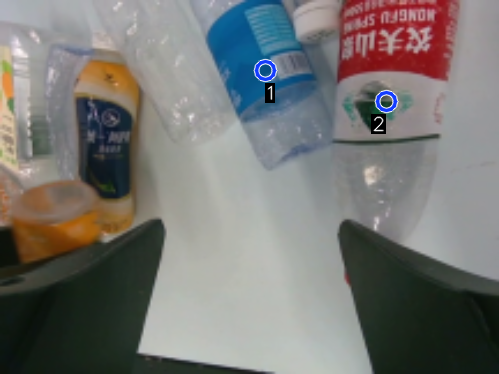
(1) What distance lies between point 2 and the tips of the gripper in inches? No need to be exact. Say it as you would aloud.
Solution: four inches
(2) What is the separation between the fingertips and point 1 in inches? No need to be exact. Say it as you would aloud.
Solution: four inches
